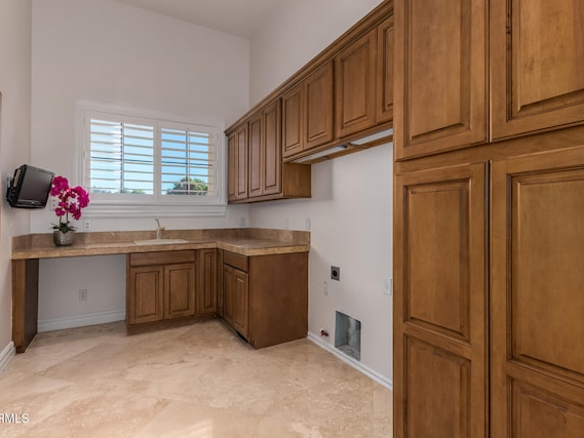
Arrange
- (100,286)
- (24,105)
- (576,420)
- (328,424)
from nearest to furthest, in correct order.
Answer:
1. (576,420)
2. (328,424)
3. (24,105)
4. (100,286)

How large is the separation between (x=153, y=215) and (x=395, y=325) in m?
3.38

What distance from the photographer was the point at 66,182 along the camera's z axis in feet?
10.5

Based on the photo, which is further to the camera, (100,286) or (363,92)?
(100,286)

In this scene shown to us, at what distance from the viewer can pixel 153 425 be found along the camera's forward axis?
1.87 meters

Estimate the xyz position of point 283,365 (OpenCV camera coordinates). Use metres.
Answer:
(-0.07, 1.19, 2.64)

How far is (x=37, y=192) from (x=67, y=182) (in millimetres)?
393

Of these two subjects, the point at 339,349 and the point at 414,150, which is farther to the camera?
the point at 339,349

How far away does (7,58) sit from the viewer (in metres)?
2.62

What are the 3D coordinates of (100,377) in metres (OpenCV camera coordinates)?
(-1.44, 1.19, 2.41)

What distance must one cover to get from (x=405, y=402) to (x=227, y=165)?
3.65 m

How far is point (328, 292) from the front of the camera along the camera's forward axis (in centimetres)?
298

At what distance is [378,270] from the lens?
8.03ft

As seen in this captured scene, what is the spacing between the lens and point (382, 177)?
2.38m

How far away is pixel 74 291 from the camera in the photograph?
360cm

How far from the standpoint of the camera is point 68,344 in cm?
307

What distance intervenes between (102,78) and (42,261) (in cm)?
216

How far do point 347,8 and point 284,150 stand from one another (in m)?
1.28

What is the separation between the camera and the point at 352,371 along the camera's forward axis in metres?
2.56

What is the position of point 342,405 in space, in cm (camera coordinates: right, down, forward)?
(32, 119, 209)

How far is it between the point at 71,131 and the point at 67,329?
7.14 feet

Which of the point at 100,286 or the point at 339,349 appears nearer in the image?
the point at 339,349

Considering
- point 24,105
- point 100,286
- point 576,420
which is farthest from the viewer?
point 100,286
